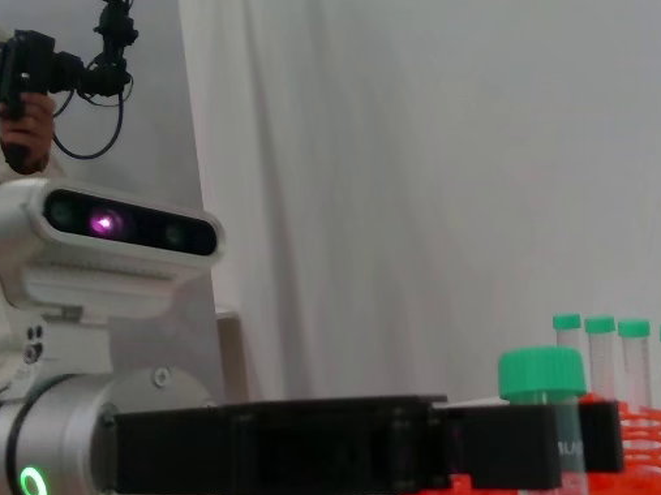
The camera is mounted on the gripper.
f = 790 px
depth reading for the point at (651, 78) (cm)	69.5
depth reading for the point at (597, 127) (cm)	75.1
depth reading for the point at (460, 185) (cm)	93.9
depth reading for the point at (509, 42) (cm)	85.1
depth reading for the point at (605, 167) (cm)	74.4
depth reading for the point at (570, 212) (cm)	78.6
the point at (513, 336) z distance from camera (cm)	87.2
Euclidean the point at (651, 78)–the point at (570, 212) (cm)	15.3
